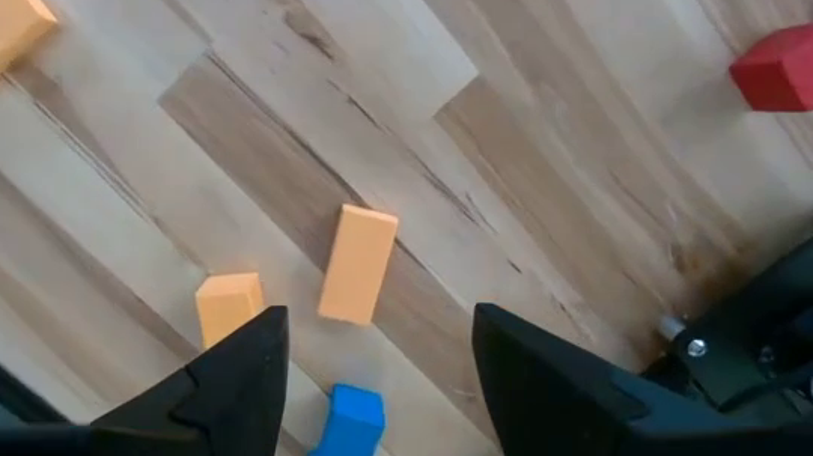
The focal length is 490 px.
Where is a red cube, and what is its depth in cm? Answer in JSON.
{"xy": [771, 72], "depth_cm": 22.9}
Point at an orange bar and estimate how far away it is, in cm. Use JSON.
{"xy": [229, 297], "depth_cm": 25.0}
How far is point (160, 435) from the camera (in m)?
0.050
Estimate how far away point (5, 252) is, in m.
0.273
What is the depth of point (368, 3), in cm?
24.1
